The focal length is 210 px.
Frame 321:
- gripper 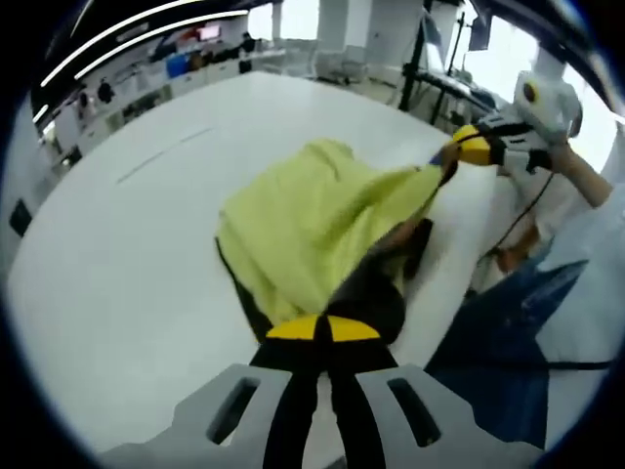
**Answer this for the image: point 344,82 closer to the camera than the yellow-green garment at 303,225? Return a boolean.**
false

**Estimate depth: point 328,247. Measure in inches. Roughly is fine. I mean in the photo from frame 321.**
8 in

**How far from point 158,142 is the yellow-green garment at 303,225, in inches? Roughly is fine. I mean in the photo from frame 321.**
19 in

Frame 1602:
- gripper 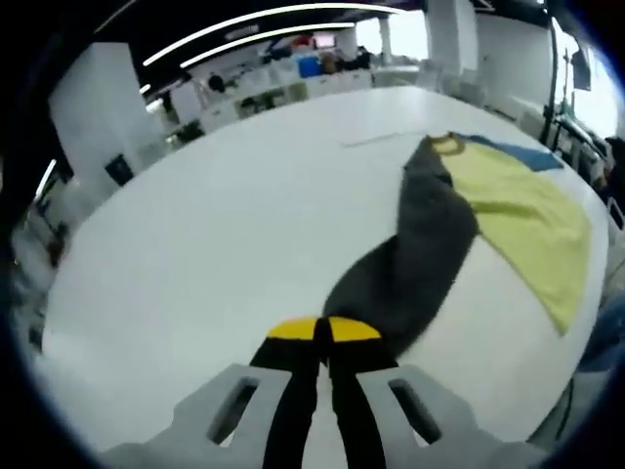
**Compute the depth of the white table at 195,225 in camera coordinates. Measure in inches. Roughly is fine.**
13 in

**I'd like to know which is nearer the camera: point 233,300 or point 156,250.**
point 233,300

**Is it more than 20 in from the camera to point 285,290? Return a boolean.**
false

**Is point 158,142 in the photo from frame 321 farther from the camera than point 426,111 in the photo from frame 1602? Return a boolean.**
false

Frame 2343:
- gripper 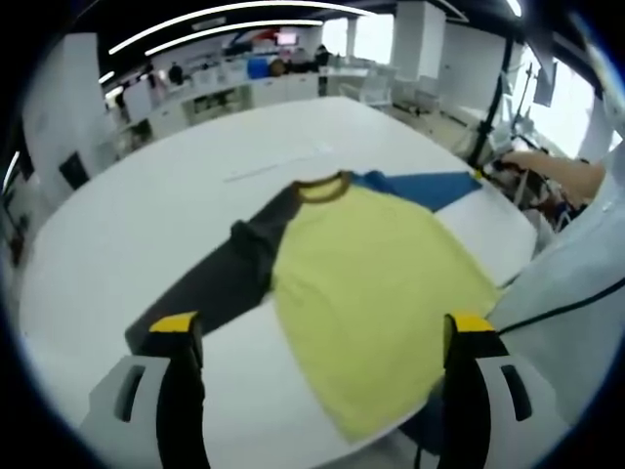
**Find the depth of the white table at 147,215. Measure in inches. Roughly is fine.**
15 in

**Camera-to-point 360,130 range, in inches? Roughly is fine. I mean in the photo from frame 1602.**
19 in

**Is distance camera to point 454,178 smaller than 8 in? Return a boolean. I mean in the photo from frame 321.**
false

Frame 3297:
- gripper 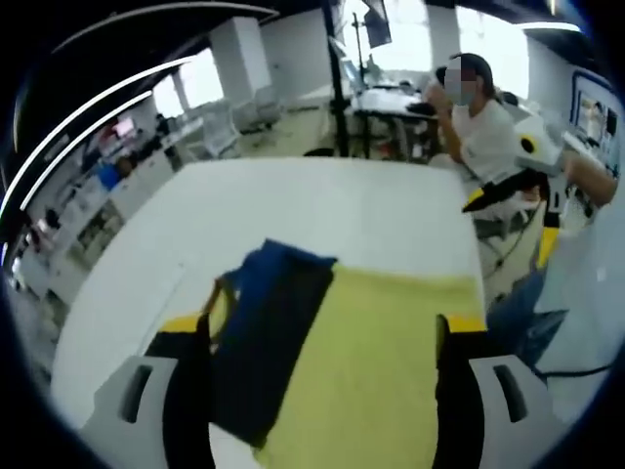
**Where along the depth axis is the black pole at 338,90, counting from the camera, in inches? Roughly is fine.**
25 in

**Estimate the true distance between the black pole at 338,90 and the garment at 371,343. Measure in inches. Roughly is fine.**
31 in

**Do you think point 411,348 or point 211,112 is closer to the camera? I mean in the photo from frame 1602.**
point 411,348

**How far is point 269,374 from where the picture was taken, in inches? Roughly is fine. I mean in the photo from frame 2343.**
8 in

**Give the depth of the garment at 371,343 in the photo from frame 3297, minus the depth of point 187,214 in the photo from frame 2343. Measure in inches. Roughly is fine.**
-6 in

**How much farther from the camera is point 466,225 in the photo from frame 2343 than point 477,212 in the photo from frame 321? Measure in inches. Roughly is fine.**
4 in

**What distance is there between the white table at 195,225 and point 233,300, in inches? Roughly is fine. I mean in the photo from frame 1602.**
7 in

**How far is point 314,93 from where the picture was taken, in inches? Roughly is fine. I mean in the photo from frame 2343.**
83 in

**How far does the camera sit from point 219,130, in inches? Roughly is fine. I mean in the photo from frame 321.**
15 in

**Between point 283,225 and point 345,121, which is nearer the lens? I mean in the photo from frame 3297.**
point 283,225

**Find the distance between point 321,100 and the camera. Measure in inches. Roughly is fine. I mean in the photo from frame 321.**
21 in

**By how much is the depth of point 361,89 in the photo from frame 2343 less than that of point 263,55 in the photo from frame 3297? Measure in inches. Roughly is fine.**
47 in

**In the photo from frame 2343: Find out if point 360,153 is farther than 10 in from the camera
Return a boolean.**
true

